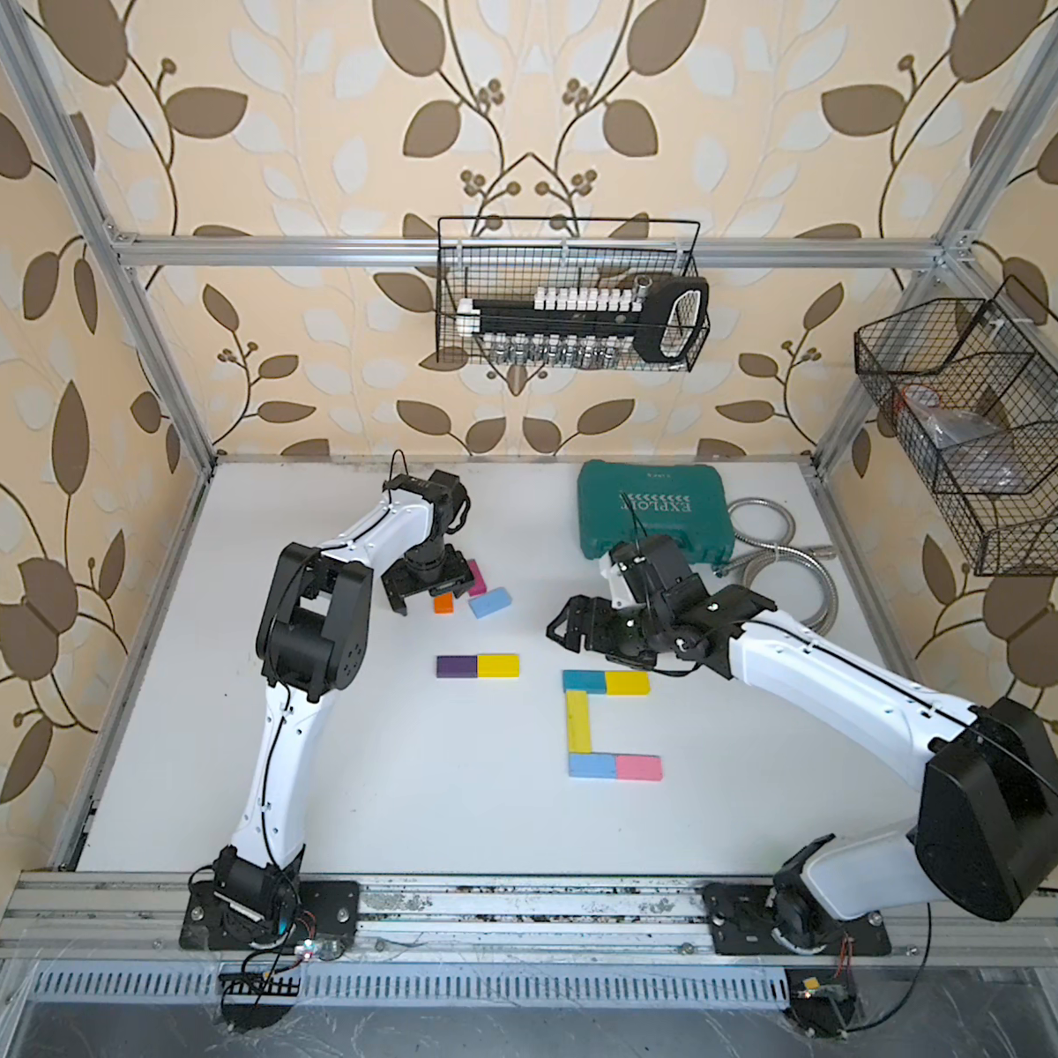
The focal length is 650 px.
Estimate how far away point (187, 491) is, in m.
1.246
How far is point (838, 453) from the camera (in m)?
1.216
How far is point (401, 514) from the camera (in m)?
0.740
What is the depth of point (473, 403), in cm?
117.2
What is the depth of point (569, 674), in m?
0.949
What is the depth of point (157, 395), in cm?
112.3
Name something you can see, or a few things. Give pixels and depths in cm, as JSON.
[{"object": "pink block", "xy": [630, 767], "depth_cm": 85.2}, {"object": "teal block", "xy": [571, 681], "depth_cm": 93.1}, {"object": "long yellow block", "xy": [579, 702], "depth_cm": 91.9}, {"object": "large yellow block", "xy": [501, 665], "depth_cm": 94.9}, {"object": "black white tool in basket", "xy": [666, 318], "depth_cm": 85.3}, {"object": "aluminium frame rail front", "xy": [52, 916], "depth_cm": 76.6}]
